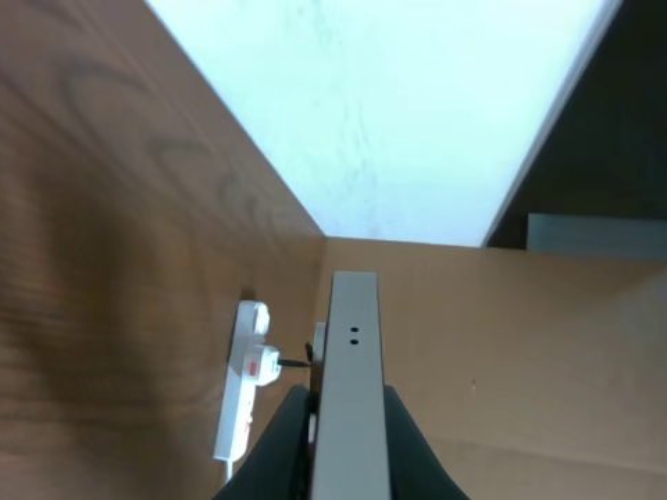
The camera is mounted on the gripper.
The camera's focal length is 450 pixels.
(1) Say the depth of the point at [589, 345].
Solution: 87.6 cm.
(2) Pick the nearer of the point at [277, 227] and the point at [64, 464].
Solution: The point at [64, 464].
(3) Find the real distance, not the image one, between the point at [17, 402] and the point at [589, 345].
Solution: 92.5 cm.
